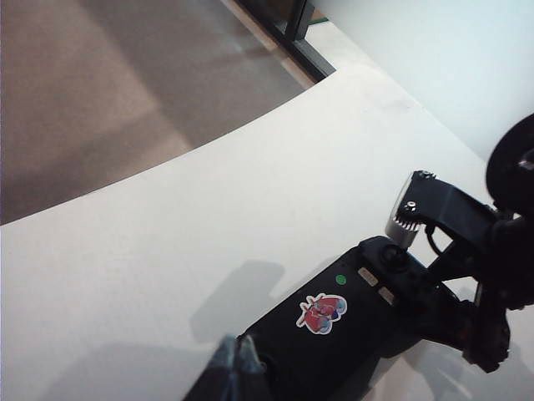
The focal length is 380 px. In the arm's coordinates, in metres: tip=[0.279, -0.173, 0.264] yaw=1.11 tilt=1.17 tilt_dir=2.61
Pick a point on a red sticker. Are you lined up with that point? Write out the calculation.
Red sticker: at (323, 309)
Going straight down, the gripper lands: below the picture
Offset right in the picture ≈ 0.090 m
Offset up in the picture ≈ 0.102 m
Picture right, in the arm's axes = (cos(yaw), sin(yaw)) = (cos(1.11), sin(1.11)) = (0.445, 0.896)
Picture up, in the arm's axes = (-sin(yaw), cos(yaw)) = (-0.896, 0.445)
Move = offset right · picture right + offset up · picture up = 0.090 · (0.445, 0.896) + 0.102 · (-0.896, 0.445) = (-0.051, 0.126) m
Goal = tip + move = (0.279, -0.173) + (-0.051, 0.126) = (0.228, -0.047) m
Length of the move = √((-0.051)² + 0.126²) = 0.136 m
Lined up (within 0.02 m)? 0.136 ≥ 0.02, so no
